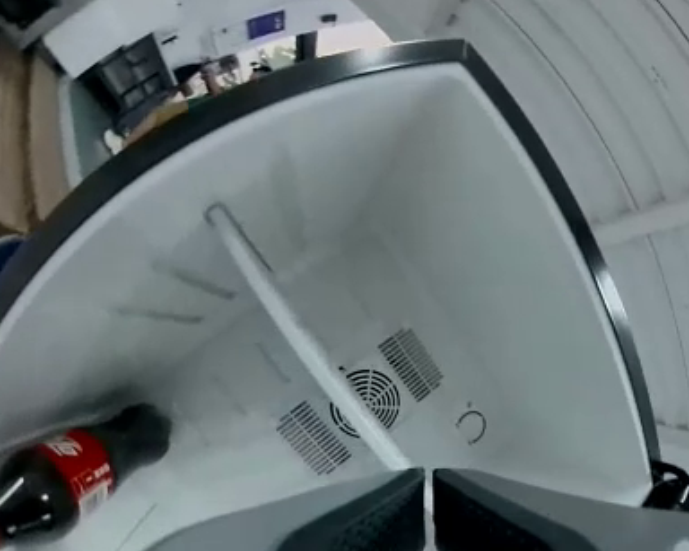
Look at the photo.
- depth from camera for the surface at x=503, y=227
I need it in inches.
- Its depth is about 6.3 in.
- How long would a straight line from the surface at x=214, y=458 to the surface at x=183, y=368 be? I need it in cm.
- Roughly 10.6 cm.
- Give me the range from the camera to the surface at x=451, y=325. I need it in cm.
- I'd estimate 29.9 cm.
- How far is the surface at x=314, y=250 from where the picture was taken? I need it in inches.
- 12.1 in.
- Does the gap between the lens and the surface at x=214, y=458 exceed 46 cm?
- no
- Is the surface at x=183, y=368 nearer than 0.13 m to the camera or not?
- no
